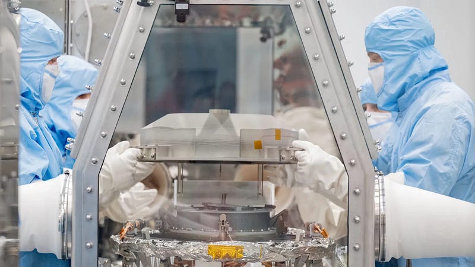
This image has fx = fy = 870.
Input: What's the depth of the white face mask @ [48, 81] in this frame? Roughly is fine.
Output: 3.1 m
Input: In terms of distance to the camera, which is greater: the point at [211, 59] or the point at [379, 123]?
Output: The point at [379, 123]
Input: If I'm looking through this camera, how far away is the point at [183, 115]? Roughly is fine.
Output: 2.3 m
Input: Find the distance between the point at [293, 226] and the camera. Roughly is fine.
Output: 2.3 m
Input: Give me the direct distance from the point at [211, 59] to the white face mask @ [48, 81]. Roughly is fine.
Output: 1.0 m
